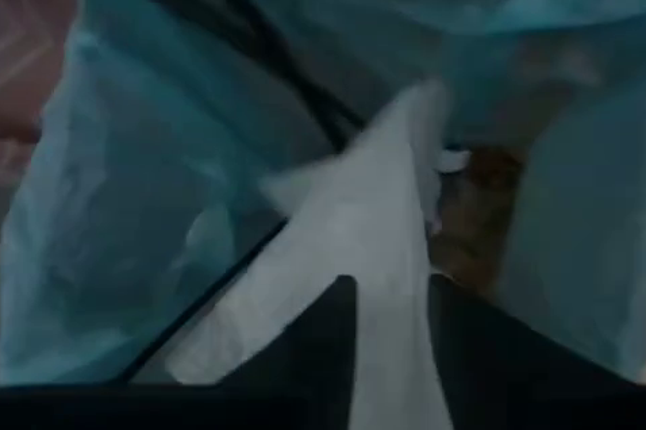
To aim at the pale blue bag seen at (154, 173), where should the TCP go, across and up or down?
Go 8.9cm left and 1.4cm up.
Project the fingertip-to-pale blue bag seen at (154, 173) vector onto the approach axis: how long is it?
6.8cm along the approach axis.
